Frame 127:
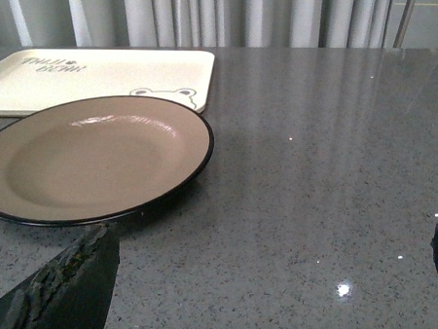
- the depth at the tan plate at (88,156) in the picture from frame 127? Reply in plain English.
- Roughly 16.2 inches.
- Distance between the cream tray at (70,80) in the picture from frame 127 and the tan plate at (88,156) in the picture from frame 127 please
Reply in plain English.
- About 11.4 inches, straight-line.
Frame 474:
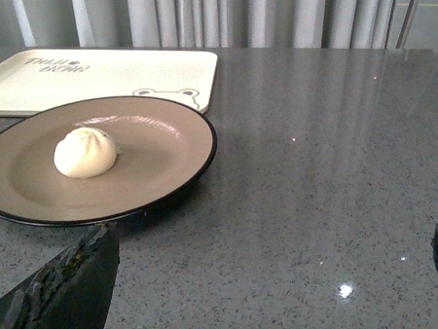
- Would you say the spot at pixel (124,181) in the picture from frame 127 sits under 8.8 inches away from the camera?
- No
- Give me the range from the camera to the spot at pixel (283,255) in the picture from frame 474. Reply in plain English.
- Maybe 12.3 inches.
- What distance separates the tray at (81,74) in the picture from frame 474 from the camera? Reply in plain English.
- About 26.3 inches.
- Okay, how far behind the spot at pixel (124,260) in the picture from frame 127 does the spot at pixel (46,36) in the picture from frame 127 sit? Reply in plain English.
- The spot at pixel (46,36) in the picture from frame 127 is 20.0 inches farther back.
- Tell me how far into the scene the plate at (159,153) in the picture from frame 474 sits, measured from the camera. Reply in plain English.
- 16.1 inches, roughly.
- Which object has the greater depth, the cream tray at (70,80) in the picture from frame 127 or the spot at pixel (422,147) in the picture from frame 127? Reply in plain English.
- The cream tray at (70,80) in the picture from frame 127 is further.
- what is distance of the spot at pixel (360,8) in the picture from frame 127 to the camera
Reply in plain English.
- Approximately 29.6 inches.
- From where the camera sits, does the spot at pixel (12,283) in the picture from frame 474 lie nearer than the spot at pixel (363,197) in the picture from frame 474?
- Yes
